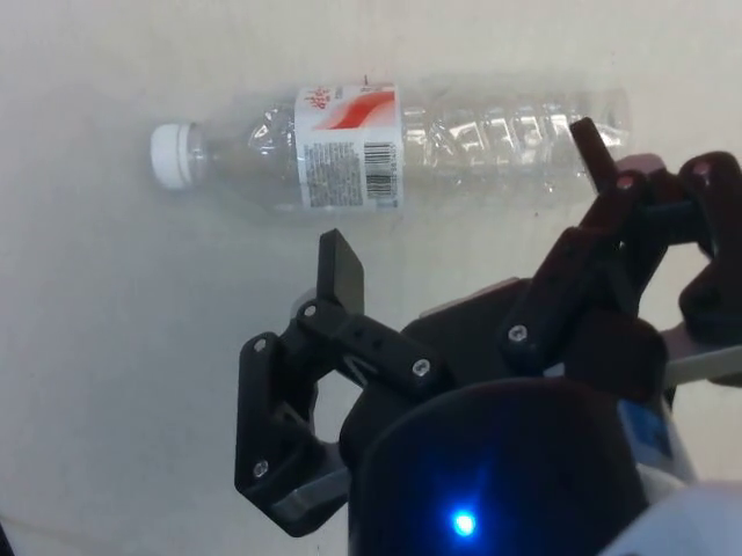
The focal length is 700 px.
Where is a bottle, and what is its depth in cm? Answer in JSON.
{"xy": [394, 146], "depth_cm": 31.7}
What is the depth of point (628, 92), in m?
0.371
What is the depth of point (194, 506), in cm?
53.2
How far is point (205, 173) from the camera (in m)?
0.347
